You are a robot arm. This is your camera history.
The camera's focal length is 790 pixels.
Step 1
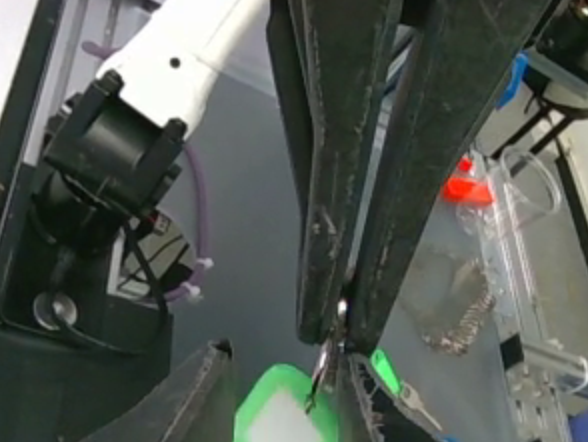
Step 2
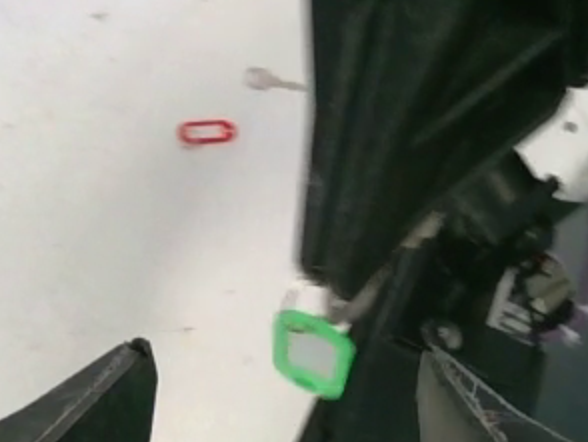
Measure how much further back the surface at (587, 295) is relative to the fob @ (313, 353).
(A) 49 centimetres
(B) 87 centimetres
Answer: A
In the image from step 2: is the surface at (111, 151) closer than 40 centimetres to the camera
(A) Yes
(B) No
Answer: B
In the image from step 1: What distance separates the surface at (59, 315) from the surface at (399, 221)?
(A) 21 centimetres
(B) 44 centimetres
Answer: B
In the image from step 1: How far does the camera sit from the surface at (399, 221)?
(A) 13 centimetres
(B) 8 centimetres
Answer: A
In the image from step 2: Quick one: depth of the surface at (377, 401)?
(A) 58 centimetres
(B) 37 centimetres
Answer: A
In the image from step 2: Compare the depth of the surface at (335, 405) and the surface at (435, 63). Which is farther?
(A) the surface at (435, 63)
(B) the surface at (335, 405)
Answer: B
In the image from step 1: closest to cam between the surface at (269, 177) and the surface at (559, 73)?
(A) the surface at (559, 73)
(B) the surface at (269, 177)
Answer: B
